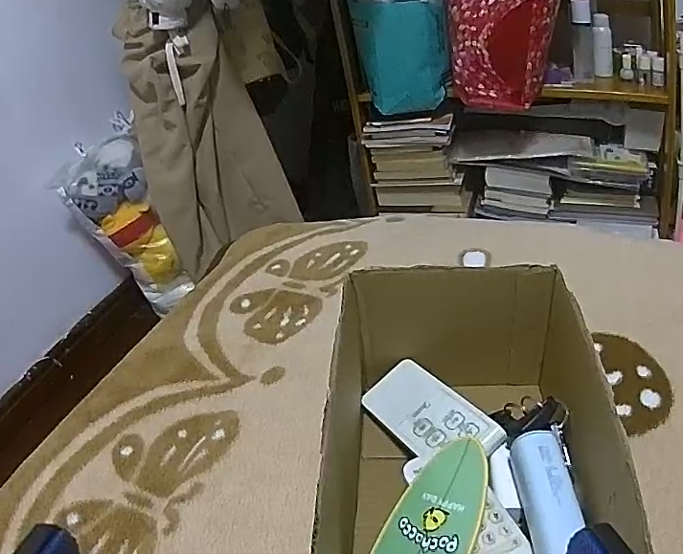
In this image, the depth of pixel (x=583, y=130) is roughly 1.196 m.
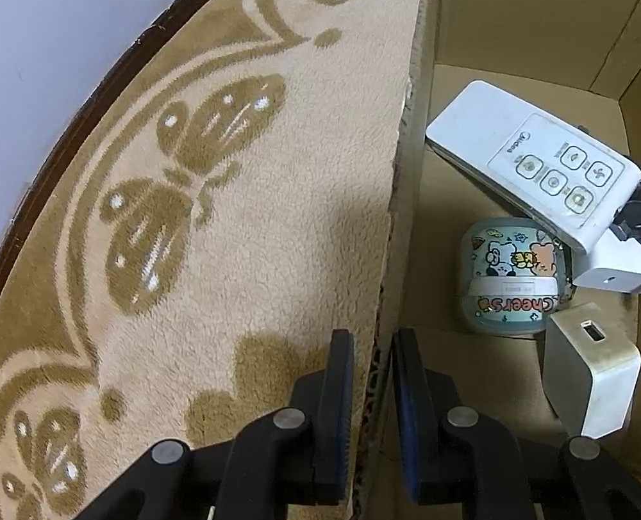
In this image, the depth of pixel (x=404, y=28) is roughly 0.260 m.
